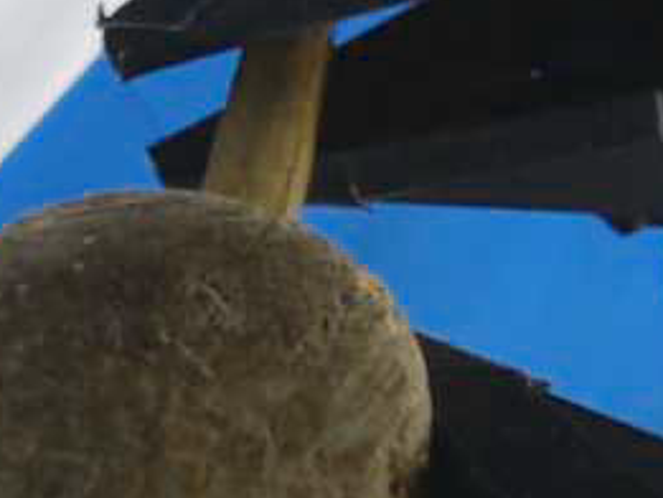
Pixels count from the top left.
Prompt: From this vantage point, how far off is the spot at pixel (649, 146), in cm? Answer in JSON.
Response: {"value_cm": 21.2}

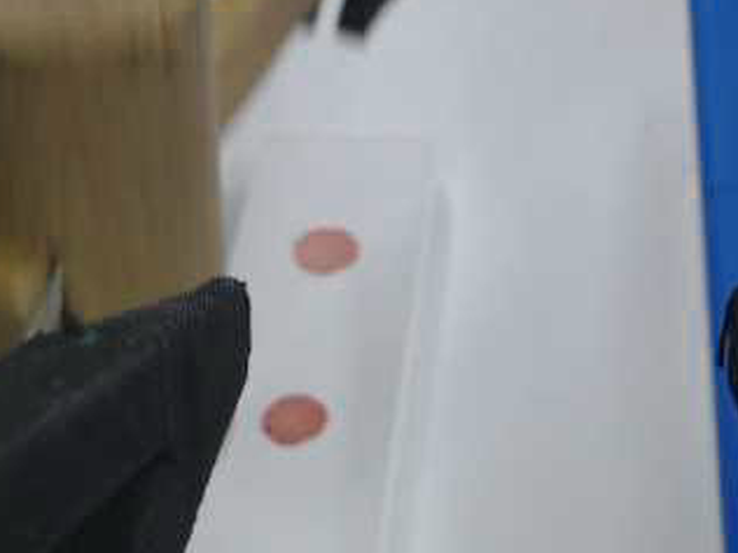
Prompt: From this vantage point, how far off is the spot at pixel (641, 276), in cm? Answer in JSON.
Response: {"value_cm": 43.2}

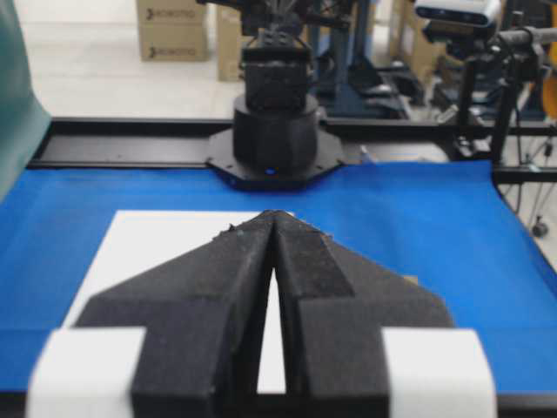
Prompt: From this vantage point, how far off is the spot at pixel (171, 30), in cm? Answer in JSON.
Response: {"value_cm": 381.4}

